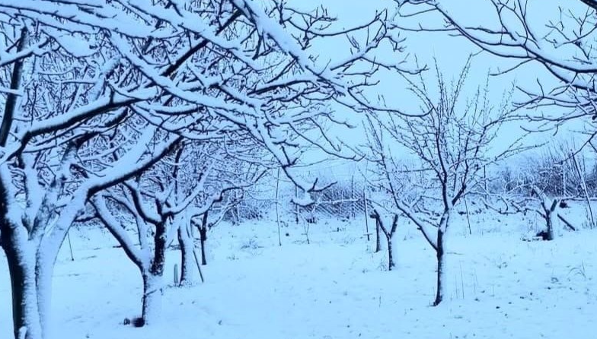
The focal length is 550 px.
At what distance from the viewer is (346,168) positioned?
1377 inches

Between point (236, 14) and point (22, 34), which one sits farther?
point (22, 34)

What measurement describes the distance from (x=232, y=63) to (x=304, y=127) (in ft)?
4.69

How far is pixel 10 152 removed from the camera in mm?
3610

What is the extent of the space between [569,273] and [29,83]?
996 centimetres

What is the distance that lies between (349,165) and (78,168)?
1024 inches

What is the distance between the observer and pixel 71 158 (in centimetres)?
567

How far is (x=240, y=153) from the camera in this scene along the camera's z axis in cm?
1171

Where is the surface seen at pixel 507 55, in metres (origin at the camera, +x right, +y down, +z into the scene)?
(1.54, -0.84, 3.99)

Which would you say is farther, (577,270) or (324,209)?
(324,209)

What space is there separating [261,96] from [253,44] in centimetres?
93

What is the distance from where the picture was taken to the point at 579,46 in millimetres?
3852

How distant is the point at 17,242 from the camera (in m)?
4.73

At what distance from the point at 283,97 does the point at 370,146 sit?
25.1ft

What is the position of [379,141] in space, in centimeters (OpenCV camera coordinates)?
(180, -62, 1211)

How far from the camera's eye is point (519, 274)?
36.5 ft

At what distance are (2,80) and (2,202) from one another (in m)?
3.08

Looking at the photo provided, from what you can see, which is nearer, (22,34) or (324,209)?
(22,34)

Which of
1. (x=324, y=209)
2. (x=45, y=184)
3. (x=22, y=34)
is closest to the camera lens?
(x=22, y=34)

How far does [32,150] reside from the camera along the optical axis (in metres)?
4.53

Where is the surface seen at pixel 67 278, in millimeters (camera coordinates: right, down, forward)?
(-7533, 3563, 18210)

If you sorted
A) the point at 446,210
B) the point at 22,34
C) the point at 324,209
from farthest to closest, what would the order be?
the point at 324,209 > the point at 446,210 > the point at 22,34

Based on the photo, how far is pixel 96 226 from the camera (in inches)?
1347
